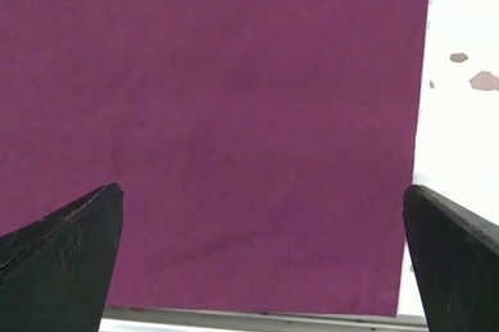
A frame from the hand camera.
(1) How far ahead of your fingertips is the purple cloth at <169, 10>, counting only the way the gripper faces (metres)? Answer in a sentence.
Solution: Measured along the approach axis, the fingertips are short of the purple cloth at <169, 10> by 0.155 m.
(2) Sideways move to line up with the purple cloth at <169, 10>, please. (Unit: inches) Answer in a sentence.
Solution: Lining my fingers up with the purple cloth at <169, 10> takes a sideways move of 2.1 in left.
